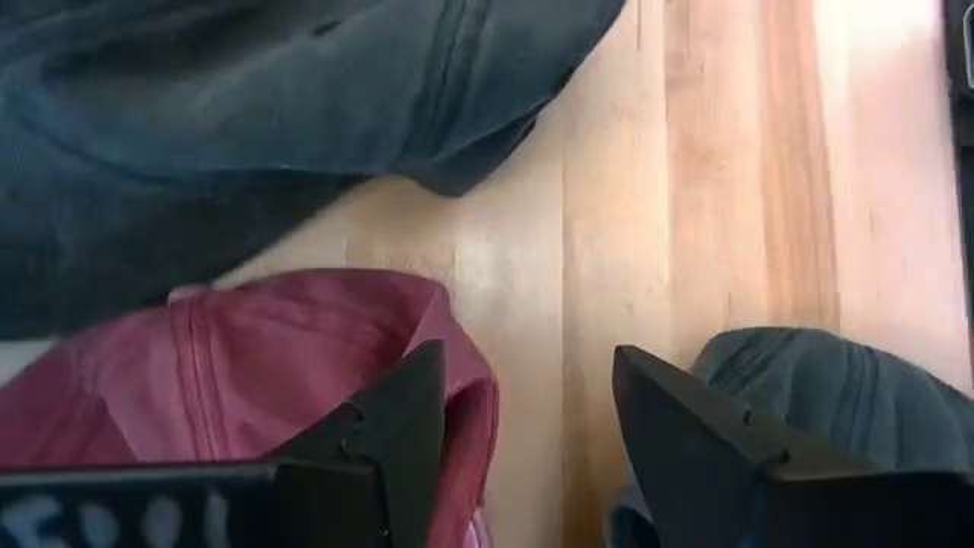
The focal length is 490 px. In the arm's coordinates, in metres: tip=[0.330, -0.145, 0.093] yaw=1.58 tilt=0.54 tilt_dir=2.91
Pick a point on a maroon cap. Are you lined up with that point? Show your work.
Maroon cap: pixel (229, 366)
Spot straight below the gripper: (488, 364)
Gap right in the picture ≈ -0.089 m
Gap up in the picture ≈ 0.000 m
Picture right, in the arm's axes = (cos(yaw), sin(yaw)) = (cos(1.58), sin(1.58)) = (-0.009, 1.000)
Picture up, in the arm's axes = (-sin(yaw), cos(yaw)) = (-1.000, -0.009)
Move = gap right × picture right + gap up × picture up = -0.089 × (-0.009, 1.000) + 0.000 × (-1.000, -0.009) = (0.001, -0.089) m
Goal = tip + move = (0.330, -0.145) + (0.001, -0.089) = (0.331, -0.234) m
Distance to move = √(0.001² + (-0.089)²) = 0.089 m
Lined up (within 0.02 m)? 0.089 ≥ 0.02, so no
